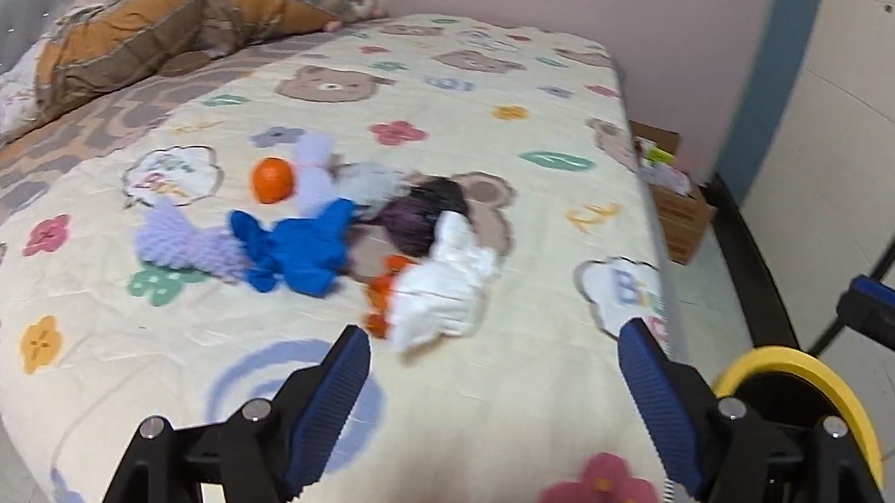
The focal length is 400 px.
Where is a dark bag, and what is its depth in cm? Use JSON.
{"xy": [424, 206], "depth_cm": 34.3}
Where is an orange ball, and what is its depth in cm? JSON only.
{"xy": [272, 180], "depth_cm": 38.3}
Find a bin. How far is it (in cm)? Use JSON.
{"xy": [810, 381], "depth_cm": 33.2}
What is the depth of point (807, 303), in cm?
85.3
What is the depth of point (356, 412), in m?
0.219
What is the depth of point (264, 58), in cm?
90.0
